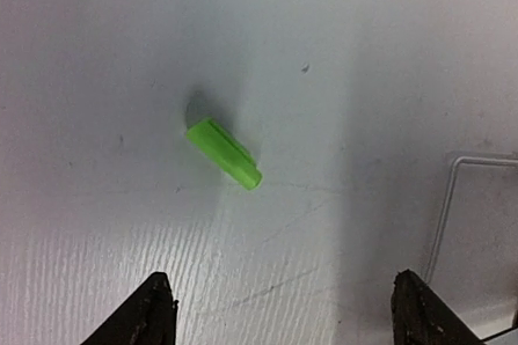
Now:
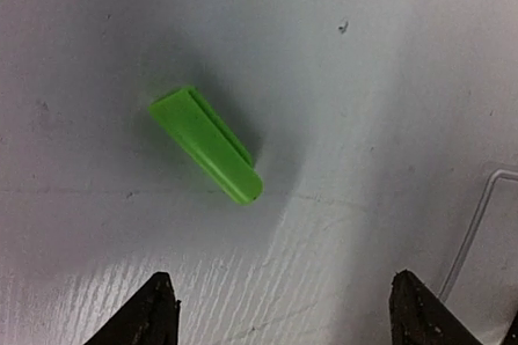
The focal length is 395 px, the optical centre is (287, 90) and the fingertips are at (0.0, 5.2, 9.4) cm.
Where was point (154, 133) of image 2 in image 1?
[189, 150]
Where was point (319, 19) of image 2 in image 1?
[287, 65]
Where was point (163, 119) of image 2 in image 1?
[195, 141]
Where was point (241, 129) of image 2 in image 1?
[245, 142]
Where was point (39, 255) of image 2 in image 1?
[120, 235]
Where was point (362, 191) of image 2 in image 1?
[339, 180]
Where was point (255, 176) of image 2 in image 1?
[259, 173]
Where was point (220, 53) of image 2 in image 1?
[225, 95]
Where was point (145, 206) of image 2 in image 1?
[187, 197]
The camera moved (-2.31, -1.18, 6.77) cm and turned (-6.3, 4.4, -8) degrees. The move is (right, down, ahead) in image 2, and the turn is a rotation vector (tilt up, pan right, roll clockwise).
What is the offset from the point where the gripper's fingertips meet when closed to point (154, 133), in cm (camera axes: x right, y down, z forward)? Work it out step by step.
Same point in image 1: (189, 150)
Lens distortion: small
With the camera's turn undone = (189, 150) rotated by (6.3, -4.4, 8) degrees = (153, 91)
Disparity in y = 91 - 133 = -42 px
Pixels from centre = 91 - 90 = 1 px
Depth = (focal length * move down - pixels from centre * move ahead) / disparity = (395 * (-1.18) - 1 * 6.77) / (-42) = (-466.1 - 6.77) / (-42) = -472.87 / (-42) = 11.3 cm
Right of the camera: about -4.0 cm
Down from the camera: about 1.3 cm
Offset = (right, down, depth) - fingertips = (-4.0, 1.3, 11.3) - (0.0, 5.2, 9.4) = (-4.0, -3.9, 1.9) cm
Between the fingers? no
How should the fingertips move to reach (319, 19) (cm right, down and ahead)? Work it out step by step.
Same point in image 1: (287, 65)
Lens distortion: small
With the camera's turn undone = (287, 65) rotated by (6.3, -4.4, 8) degrees = (263, 19)
Disparity in x = 263 - 319 = -56 px
Pixels from centre = 263 - 287 = -24 px
Depth = (focal length * move right - pixels from centre * move ahead) / disparity = (395 * (-2.31) - (-24) * 6.77) / (-56) = (-912.45 - (-162.48)) / (-56) = -749.97 / (-56) = 13.4 cm
Right of the camera = (x - centre x) * depth / focal length = (319 - 287) * 13.4 / 395 = 1.1 cm
Down from the camera = (y - centre y) * depth / focal length = (19 - 90) * 13.4 / 395 = -2.4 cm
Offset = (right, down, depth) - fingertips = (1.1, -2.4, 13.4) - (0.0, 5.2, 9.4) = (1.1, -7.6, 4.0) cm
Between the fingers? no
